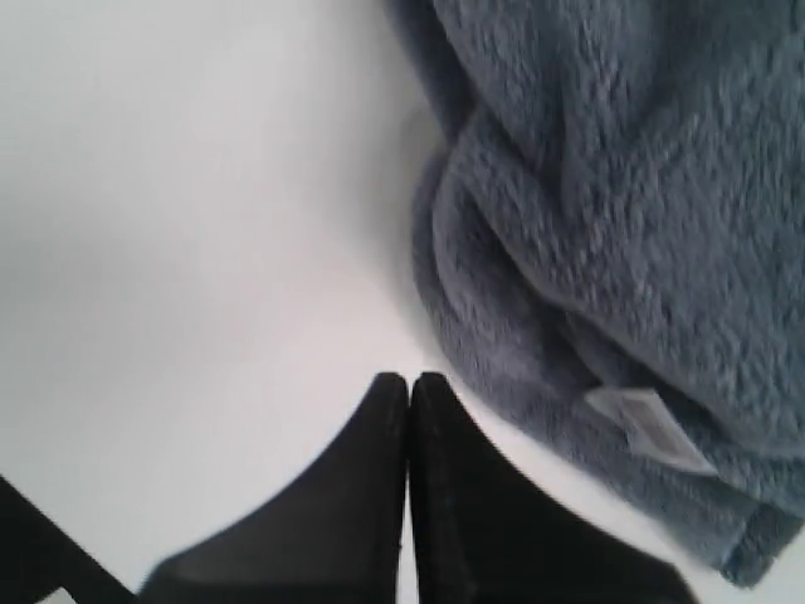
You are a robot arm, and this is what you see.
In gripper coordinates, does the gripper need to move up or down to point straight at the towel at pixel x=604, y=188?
The gripper should go up.
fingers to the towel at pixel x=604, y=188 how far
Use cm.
6.9cm, roughly.
